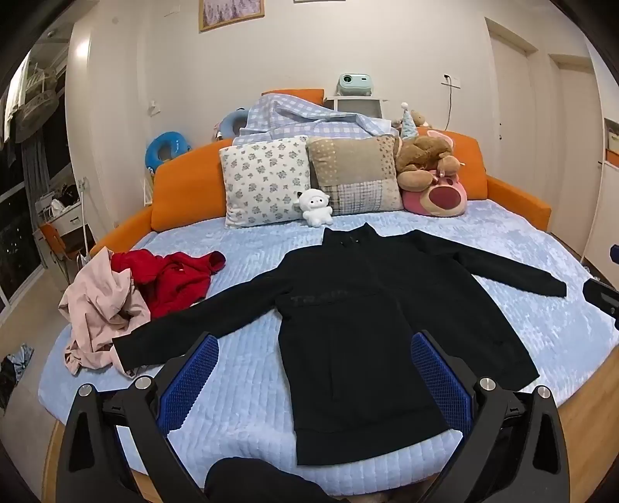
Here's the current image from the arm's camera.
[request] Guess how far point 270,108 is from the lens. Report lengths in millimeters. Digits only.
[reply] 1082
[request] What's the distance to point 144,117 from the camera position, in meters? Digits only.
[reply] 1.077
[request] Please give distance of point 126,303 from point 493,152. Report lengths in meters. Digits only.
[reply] 2.345
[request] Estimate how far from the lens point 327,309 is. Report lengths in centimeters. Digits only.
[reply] 52.2
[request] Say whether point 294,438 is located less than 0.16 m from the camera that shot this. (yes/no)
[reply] No.
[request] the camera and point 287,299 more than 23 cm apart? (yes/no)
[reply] Yes.
